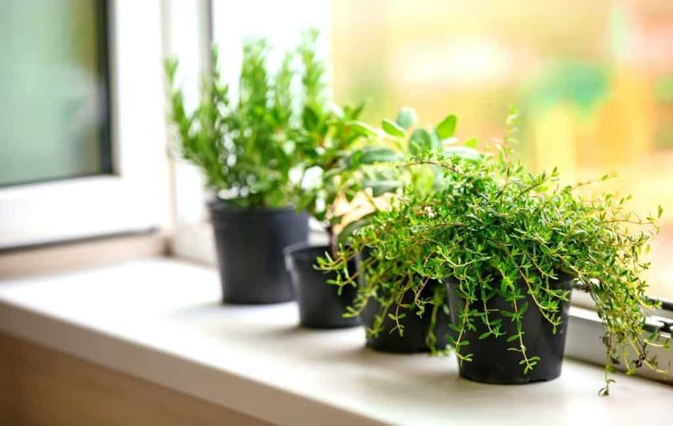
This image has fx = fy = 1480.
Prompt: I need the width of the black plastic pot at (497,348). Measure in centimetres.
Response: 10.0 cm

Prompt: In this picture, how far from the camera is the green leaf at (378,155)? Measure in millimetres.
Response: 1533 mm

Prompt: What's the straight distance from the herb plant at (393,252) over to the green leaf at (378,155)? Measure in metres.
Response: 0.147 m

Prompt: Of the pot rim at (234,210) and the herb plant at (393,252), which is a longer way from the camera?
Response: the pot rim

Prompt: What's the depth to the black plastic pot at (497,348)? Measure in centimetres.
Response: 142.9 cm

